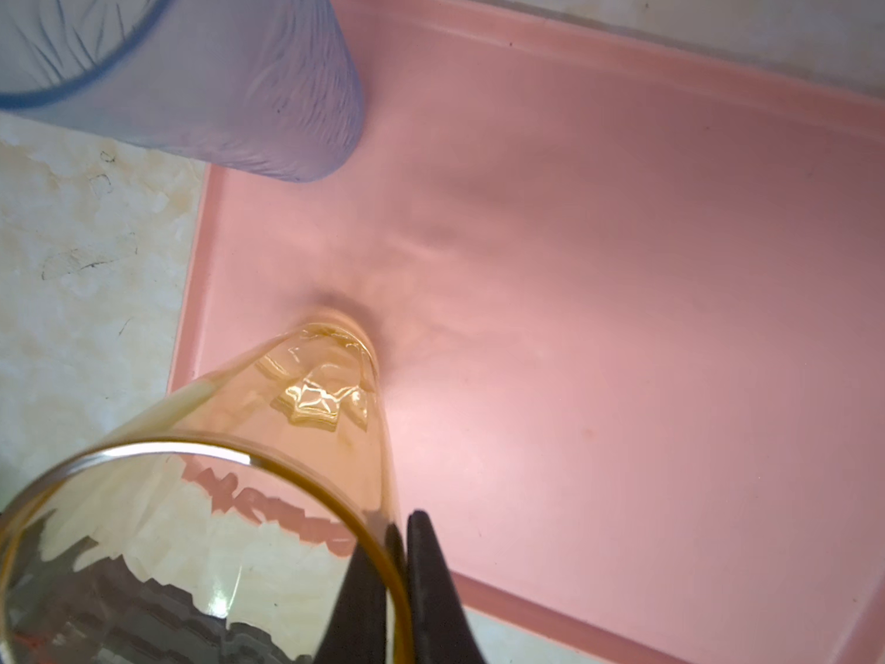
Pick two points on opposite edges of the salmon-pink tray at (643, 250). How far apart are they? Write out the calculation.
True span ~ 28.1 cm
Opposite edges: (518, 624), (659, 47)
Span in the image = sqrt((659 - 518)**2 + (624 - 47)**2) = 594 px
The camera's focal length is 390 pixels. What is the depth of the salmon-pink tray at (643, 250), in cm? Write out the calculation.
Depth = focal length * true span / span in the image = 390 * 28.1 / 594 = 18.4 cm
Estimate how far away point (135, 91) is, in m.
0.073
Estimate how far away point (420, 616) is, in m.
0.064
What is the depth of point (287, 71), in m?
0.106
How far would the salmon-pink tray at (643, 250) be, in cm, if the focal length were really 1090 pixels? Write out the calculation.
Depth = focal length * true span / span in the image = 1090 * 28.1 / 594 = 51.6 cm
